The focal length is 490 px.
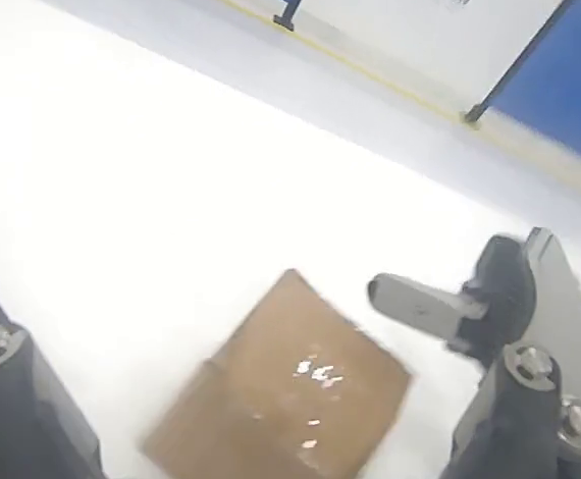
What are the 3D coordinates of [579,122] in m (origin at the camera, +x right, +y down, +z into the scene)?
(2.026, -0.815, 3.398)

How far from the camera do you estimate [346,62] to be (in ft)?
10.180

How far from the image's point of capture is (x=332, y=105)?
2.503 m

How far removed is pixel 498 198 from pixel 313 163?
248.9cm

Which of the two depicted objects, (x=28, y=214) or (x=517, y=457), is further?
(x=28, y=214)

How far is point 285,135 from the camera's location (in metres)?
0.546

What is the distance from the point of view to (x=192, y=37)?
89.76 inches

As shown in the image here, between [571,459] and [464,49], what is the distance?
3.452 meters

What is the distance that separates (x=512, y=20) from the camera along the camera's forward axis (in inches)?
117.11

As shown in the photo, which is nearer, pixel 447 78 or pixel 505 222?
pixel 505 222

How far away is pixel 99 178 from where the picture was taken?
354 mm

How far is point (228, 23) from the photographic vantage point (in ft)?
8.683

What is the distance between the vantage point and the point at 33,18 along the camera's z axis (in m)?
0.460

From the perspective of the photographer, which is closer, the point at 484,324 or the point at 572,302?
the point at 572,302

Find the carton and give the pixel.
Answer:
(284, 402)

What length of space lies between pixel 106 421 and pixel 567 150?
3999 mm

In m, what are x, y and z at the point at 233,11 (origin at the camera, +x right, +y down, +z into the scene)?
(-0.336, -1.358, 2.823)

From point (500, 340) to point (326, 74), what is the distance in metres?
2.749
